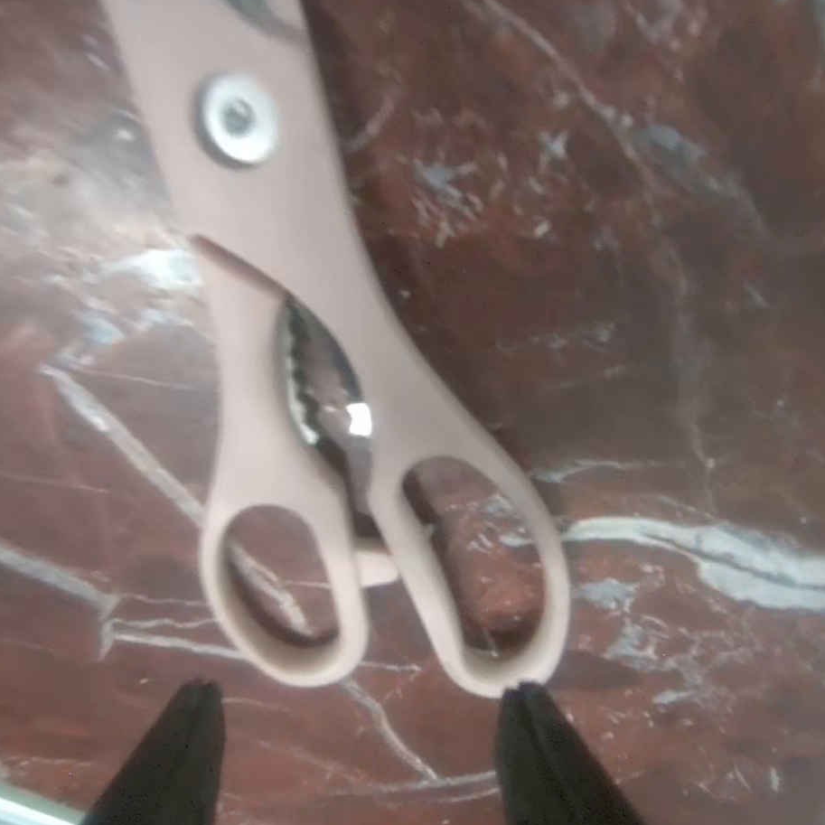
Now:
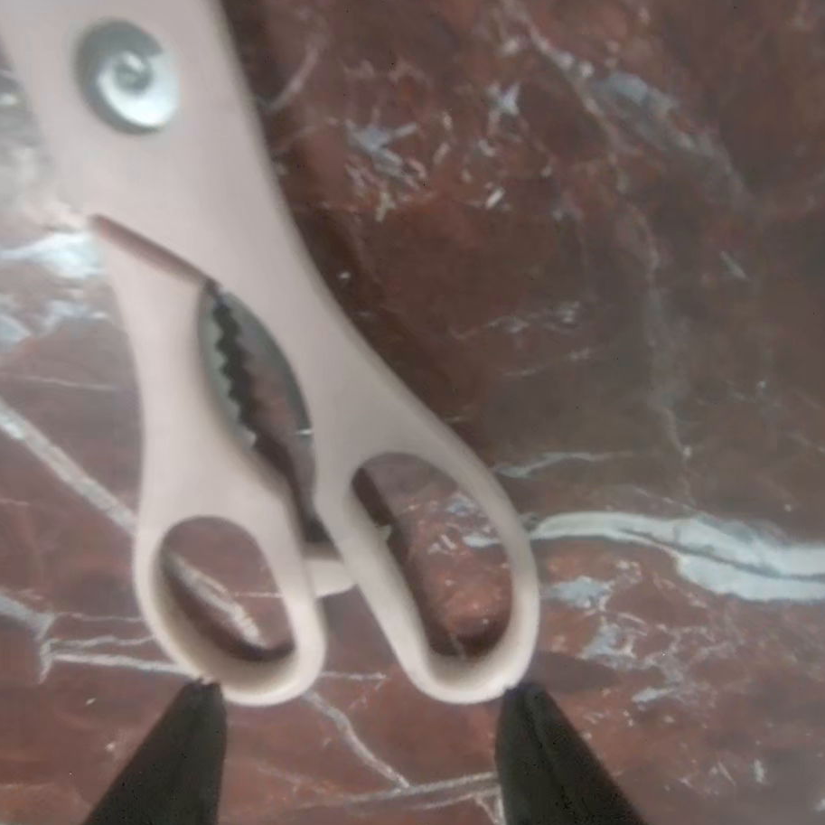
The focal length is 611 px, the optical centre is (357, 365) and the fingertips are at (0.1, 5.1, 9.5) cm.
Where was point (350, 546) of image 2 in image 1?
[397, 541]
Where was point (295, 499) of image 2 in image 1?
[349, 495]
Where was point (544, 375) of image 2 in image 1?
[580, 388]
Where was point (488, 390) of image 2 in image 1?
[529, 400]
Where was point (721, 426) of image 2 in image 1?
[742, 440]
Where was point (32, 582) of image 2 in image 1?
[103, 564]
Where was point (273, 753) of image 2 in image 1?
[309, 739]
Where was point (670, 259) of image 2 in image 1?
[698, 287]
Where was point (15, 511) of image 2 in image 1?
[94, 497]
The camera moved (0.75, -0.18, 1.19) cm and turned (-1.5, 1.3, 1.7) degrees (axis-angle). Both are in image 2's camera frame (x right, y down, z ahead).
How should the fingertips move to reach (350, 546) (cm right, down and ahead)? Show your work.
Match in image 1: (397, 541)
Lens distortion: small
With the camera's turn undone = (397, 541) rotated by (1.5, -1.3, -1.7) degrees = (388, 523)
Disparity in x = 388 - 350 = 38 px
Pixels from centre = 388 - 357 = 31 px
Depth = (focal length * move right - pixels from centre * move ahead) / disparity = (611 * 0.75 - 31 * 1.19) / 38 = (458.25 - 36.89) / 38 = 421.36 / 38 = 11.1 cm
Right of the camera ~ -0.1 cm
Down from the camera ~ 3.1 cm
From the fingertips = (right, down, depth) - fingertips = (-0.1, 3.1, 11.1) - (0.1, 5.1, 9.5) = (-0.2, -2.0, 1.6) cm
Between the fingers? no
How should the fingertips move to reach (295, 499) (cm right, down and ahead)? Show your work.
Match in image 1: (349, 495)
Lens distortion: small
With the camera's turn undone = (349, 495) rotated by (1.5, -1.3, -1.7) degrees = (339, 479)
Disparity in x = 339 - 295 = 44 px
Pixels from centre = 339 - 357 = -18 px
Depth = (focal length * move right - pixels from centre * move ahead) / disparity = (611 * 0.75 - (-18) * 1.19) / 44 = (458.25 - (-21.42)) / 44 = 479.67 / 44 = 10.9 cm
Right of the camera ~ -1.1 cm
Down from the camera ~ 2.2 cm
From the fingertips = (right, down, depth) - fingertips = (-1.1, 2.2, 10.9) - (0.1, 5.1, 9.5) = (-1.2, -2.9, 1.4) cm
Between the fingers? no
